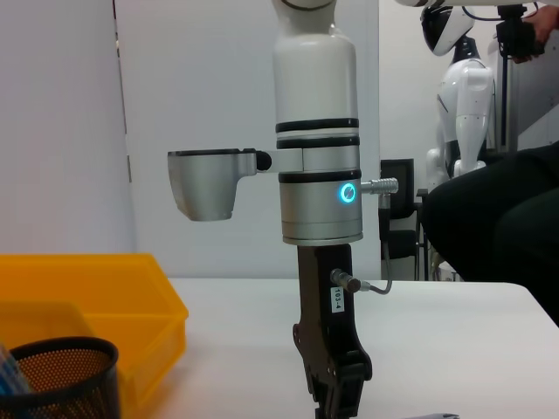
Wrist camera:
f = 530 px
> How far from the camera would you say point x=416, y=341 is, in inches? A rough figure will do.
Approx. 23 inches.
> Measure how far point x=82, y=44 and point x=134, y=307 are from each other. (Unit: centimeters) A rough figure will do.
Approx. 42 centimeters.
